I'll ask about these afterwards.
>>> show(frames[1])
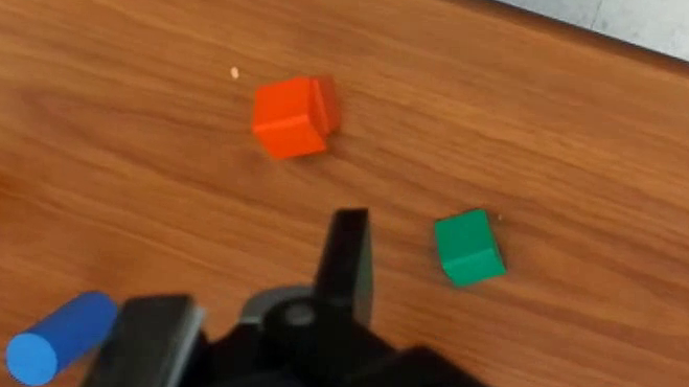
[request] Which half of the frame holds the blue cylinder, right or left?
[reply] left
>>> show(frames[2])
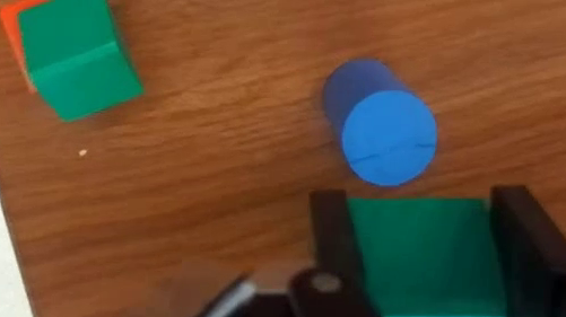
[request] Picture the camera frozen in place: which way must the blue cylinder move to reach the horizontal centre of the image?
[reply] left
